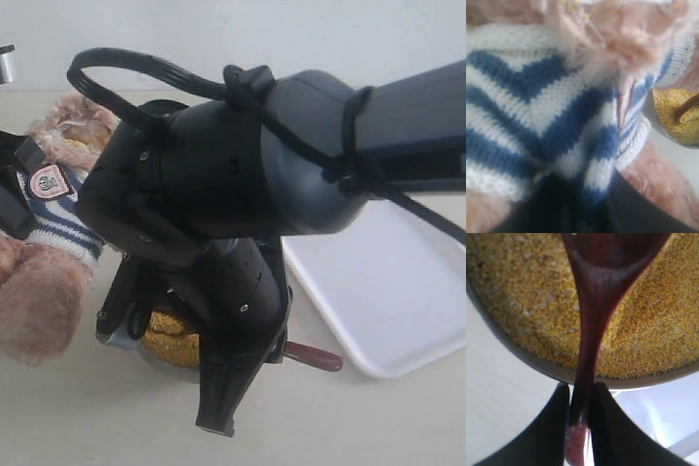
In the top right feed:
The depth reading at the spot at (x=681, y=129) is 0.248 meters.
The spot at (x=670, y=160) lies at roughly 0.326 meters from the camera.
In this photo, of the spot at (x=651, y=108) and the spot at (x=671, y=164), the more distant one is the spot at (x=671, y=164).
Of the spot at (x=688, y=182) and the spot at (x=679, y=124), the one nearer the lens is the spot at (x=679, y=124).
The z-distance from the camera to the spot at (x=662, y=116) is 0.235 meters.
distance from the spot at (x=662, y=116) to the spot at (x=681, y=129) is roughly 0.030 meters
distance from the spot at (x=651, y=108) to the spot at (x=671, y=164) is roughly 0.131 meters
